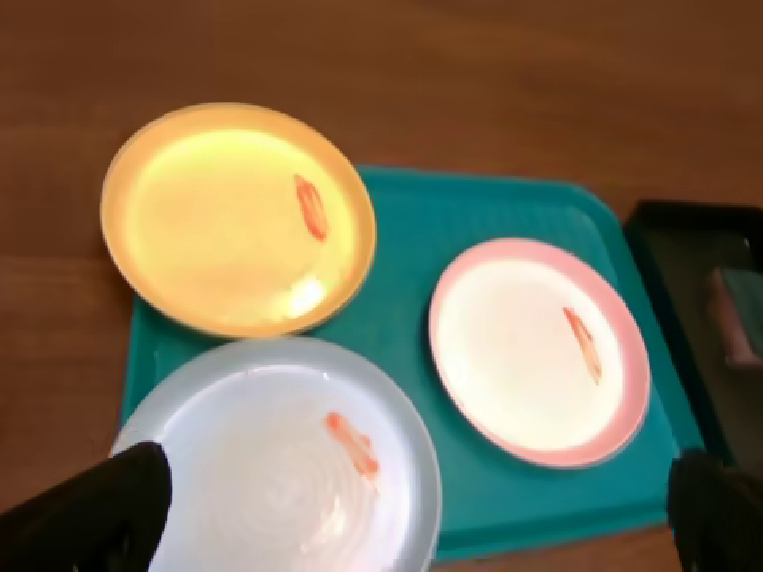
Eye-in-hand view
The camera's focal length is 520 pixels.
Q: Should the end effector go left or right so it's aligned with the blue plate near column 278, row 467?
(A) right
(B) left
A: B
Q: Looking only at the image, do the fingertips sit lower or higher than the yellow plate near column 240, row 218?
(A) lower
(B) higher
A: A
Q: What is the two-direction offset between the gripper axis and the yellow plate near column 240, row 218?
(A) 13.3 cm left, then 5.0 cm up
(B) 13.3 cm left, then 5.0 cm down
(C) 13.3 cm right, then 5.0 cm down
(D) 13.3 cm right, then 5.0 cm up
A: B
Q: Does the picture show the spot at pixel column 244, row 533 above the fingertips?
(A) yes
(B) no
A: B
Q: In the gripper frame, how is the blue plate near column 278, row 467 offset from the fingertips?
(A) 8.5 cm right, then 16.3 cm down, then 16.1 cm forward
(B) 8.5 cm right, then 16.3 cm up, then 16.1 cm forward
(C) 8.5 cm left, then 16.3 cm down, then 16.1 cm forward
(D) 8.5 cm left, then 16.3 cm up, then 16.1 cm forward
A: C
